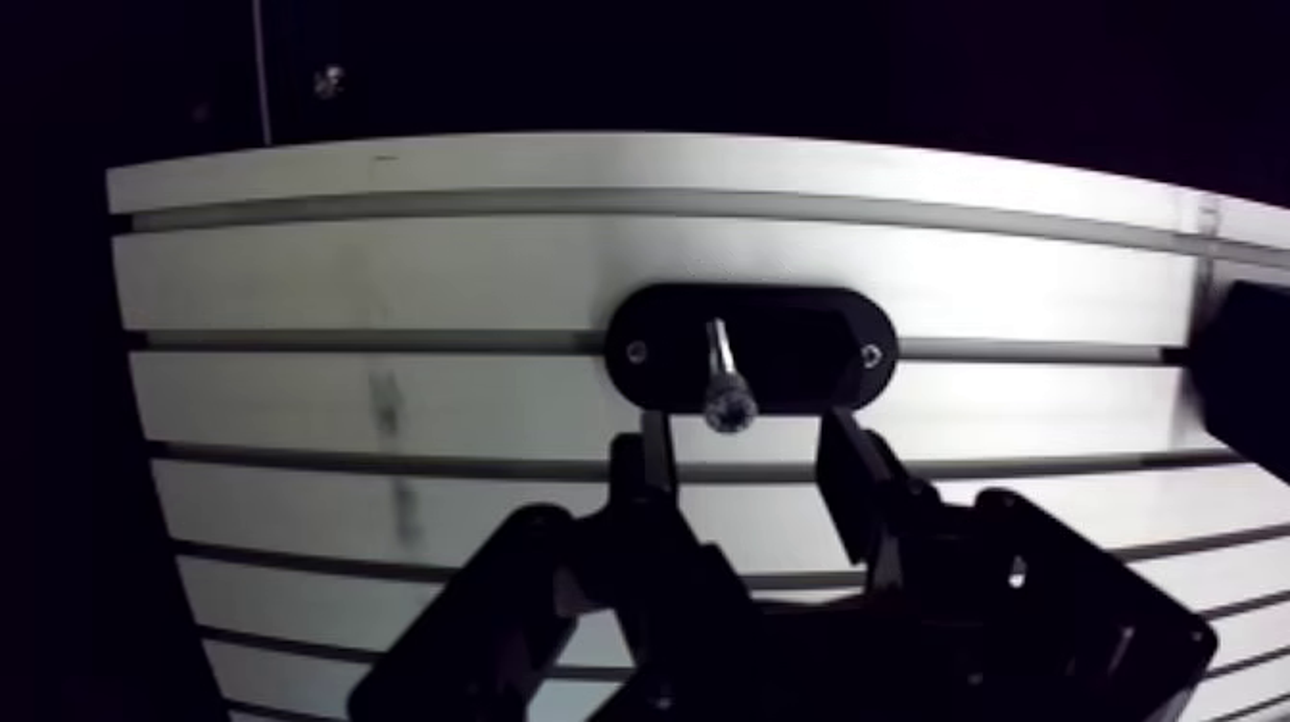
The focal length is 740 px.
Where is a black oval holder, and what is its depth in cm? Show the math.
Location: (830, 358)
Edges: (603, 358), (897, 358)
Span in pixels = 897 - 603 = 294 px
True span ≈ 10.5 cm
Depth = focal length × true span / span in pixels = 740 × 10.5 / 294 = 26.4 cm
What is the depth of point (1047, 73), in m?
0.232
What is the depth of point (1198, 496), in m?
0.277
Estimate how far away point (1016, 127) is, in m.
0.238
